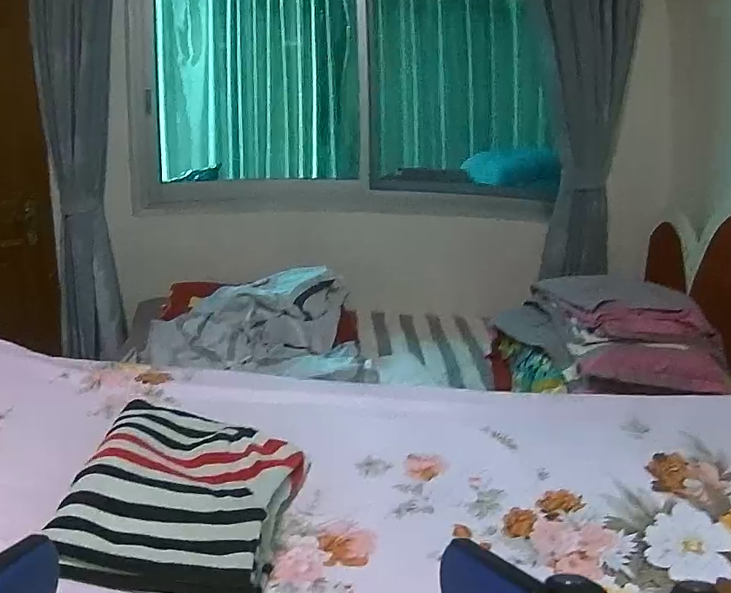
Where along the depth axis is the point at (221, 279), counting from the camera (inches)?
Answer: 85.0 inches
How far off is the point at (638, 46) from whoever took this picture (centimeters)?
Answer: 200.7 centimeters
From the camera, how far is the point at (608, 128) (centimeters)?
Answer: 203.6 centimeters
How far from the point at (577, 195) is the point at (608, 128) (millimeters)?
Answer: 298 millimeters
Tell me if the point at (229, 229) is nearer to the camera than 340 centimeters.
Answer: yes
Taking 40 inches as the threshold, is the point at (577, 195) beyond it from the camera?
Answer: yes
